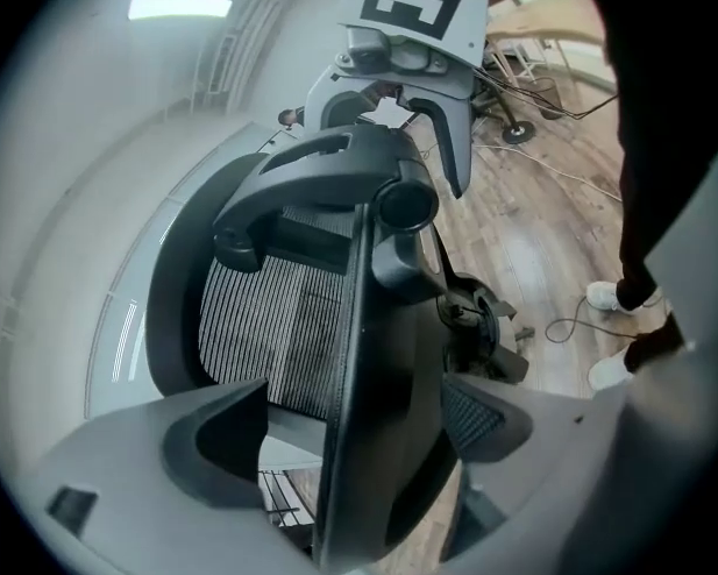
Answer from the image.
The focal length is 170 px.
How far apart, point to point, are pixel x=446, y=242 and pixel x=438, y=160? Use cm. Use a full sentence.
Between pixel x=446, y=242 and pixel x=438, y=160, the distance is 104.8 cm.
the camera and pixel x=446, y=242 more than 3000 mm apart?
no
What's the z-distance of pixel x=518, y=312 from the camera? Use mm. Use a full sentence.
Along the camera's viewing axis, pixel x=518, y=312 is 698 mm out.
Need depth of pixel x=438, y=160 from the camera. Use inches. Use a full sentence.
Seen from the camera, pixel x=438, y=160 lies at a depth of 59.1 in.
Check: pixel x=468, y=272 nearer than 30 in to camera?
no
